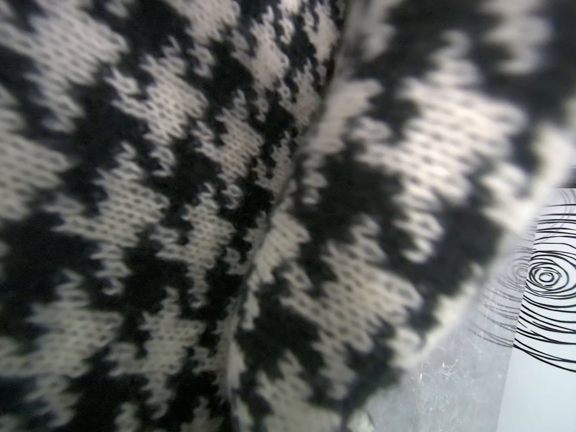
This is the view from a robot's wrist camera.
1. What depth would a depth sensor at the camera report for the point at <177, 90>?
0.076 m
2. Tell me the distance from the viewpoint to the point at <313, 397>.
0.061 m
3. Taking 0.19 m as the threshold, is the point at <473, 362> beyond it from the camera? Reply YES or NO.
YES
